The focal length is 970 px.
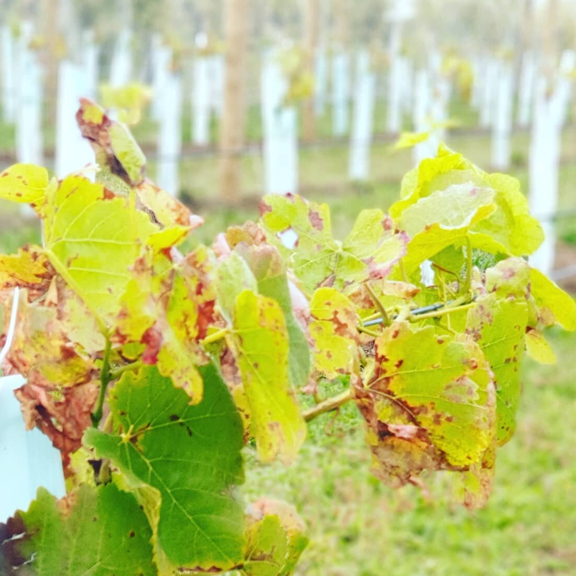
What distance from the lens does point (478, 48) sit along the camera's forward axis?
19.7 m

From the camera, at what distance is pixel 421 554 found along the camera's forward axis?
7.77 ft

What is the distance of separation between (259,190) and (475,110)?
1325 centimetres

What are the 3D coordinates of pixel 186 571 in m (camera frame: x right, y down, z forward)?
(-0.05, 0.14, 0.47)

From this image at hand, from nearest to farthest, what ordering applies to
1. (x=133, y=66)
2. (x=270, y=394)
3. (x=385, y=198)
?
(x=270, y=394), (x=385, y=198), (x=133, y=66)

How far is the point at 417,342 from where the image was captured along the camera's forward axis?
474mm

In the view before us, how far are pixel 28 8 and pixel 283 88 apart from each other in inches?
382

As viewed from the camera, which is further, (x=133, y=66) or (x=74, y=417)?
(x=133, y=66)

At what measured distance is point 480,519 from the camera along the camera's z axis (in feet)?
8.46

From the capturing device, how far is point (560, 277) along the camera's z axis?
4677mm

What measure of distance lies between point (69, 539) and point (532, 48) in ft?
54.1

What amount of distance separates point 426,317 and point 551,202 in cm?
435

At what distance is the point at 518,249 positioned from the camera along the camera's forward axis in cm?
61

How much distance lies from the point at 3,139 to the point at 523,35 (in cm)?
1300

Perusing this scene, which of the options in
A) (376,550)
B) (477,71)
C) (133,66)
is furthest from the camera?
(477,71)

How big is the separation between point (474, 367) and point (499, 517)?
223 cm

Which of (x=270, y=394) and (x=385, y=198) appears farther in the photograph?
(x=385, y=198)

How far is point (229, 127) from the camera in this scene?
17.8 ft

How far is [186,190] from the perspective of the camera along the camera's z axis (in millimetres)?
6403

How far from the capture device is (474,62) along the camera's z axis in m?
16.6

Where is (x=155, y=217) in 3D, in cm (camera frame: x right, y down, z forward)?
(-7, -4, 52)

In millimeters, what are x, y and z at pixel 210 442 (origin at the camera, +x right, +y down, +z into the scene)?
(-36, 72, 455)

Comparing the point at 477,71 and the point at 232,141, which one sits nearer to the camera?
the point at 232,141
